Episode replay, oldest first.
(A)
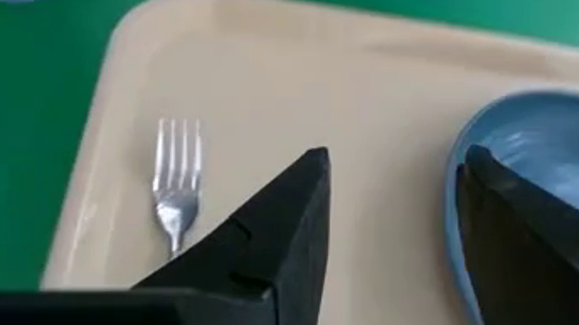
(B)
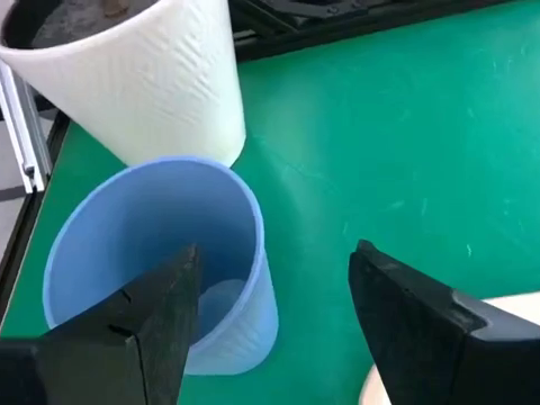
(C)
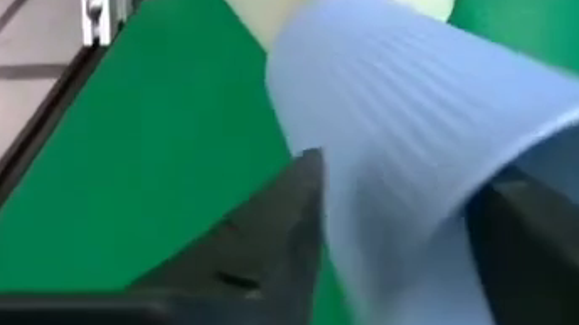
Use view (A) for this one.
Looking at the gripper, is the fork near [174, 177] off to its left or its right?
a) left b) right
a) left

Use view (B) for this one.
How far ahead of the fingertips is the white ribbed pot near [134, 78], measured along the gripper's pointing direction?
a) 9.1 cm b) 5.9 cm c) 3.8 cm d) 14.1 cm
a) 9.1 cm

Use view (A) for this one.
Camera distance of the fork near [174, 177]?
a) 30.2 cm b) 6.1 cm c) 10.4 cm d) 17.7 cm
a) 30.2 cm

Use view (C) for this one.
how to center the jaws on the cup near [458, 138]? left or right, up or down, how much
0.8 cm right / 1.4 cm up

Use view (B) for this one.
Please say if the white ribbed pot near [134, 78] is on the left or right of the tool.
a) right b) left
b) left

